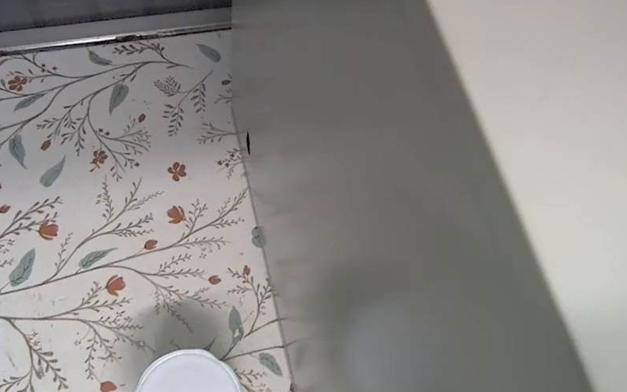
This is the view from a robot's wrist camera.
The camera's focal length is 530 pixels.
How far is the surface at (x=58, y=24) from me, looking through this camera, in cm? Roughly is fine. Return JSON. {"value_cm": 55}
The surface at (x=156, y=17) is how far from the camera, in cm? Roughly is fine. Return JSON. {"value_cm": 55}
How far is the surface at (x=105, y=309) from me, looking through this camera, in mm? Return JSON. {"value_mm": 419}
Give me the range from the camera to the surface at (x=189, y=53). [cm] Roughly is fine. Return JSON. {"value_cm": 53}
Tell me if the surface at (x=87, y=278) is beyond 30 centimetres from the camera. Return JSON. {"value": true}
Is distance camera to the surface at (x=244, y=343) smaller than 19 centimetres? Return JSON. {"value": false}
